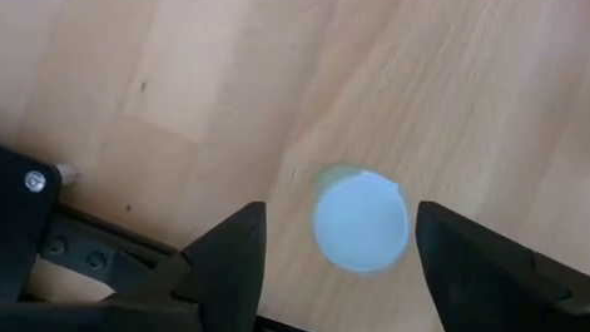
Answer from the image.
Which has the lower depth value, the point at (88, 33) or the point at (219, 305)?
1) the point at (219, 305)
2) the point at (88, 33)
1
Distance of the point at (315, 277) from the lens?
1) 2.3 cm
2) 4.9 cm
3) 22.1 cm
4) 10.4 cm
3
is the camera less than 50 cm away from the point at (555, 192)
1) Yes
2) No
1
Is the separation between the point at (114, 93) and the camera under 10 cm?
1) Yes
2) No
2
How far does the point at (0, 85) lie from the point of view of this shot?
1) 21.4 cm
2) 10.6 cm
1
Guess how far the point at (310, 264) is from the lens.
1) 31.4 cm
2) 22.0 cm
2
